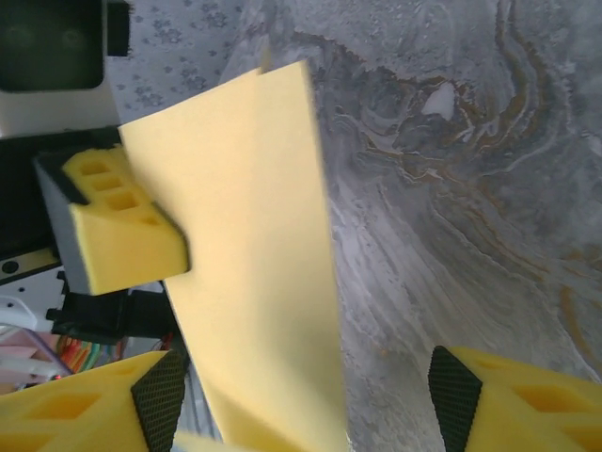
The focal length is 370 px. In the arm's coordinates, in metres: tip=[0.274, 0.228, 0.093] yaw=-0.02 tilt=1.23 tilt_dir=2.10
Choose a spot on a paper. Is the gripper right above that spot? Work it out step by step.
Paper: pixel (229, 159)
Spot straight below the gripper: (309, 365)
Offset right in the picture ≈ 0.009 m (measured parallel to the ground, though from here the point appears left of the landing spot)
Offset up in the picture ≈ 0.047 m
Picture right, in the arm's axes = (cos(yaw), sin(yaw)) = (cos(-0.02), sin(-0.02)) = (1.000, -0.020)
Picture up, in the arm's axes = (-sin(yaw), cos(yaw)) = (0.020, 1.000)
Move = offset right × picture right + offset up × picture up = 0.009 × (1.000, -0.020) + 0.047 × (0.020, 1.000) = (0.010, 0.047) m
New position = tip + move = (0.274, 0.228) + (0.010, 0.047) = (0.284, 0.275) m
Length of the move = √(0.010² + 0.047²) = 0.048 m
Lined up (within 0.02 m)? 0.048 ≥ 0.02, so no
